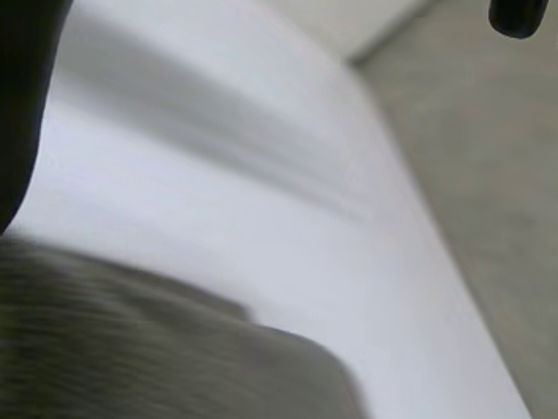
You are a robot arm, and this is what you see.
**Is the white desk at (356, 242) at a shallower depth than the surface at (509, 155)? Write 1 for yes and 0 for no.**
1

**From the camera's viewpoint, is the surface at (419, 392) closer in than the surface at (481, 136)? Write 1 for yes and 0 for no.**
1

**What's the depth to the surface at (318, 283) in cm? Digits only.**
45.9

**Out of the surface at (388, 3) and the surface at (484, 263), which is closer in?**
surface at (484, 263)

